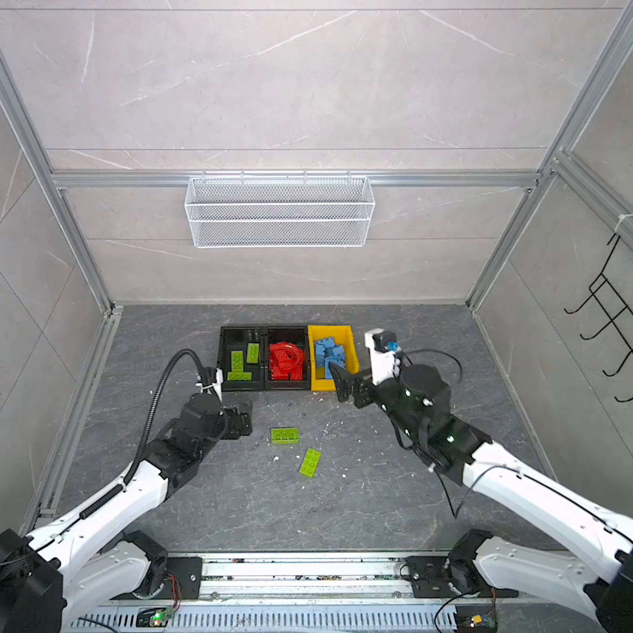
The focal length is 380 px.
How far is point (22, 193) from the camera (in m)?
0.865
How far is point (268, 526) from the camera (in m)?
0.817
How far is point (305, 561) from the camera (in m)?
0.781
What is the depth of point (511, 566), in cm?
57.8
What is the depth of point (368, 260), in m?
1.149
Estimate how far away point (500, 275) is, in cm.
116.1
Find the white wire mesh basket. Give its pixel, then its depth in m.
(322, 219), 1.014 m
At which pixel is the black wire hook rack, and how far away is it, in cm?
(601, 288), 78.6 cm
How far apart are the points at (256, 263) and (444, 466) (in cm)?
78.7
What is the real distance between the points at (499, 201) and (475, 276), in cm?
25.9
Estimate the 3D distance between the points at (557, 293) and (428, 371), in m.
0.593
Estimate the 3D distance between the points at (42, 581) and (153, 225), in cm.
86.0
